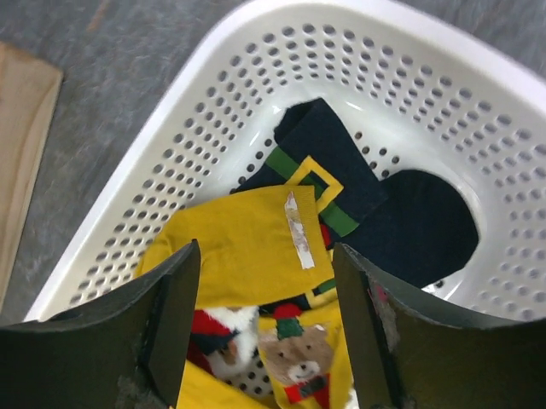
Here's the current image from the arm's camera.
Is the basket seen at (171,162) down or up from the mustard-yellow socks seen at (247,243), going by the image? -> up
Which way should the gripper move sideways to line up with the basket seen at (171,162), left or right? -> left
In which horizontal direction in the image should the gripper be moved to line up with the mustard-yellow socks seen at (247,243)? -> left
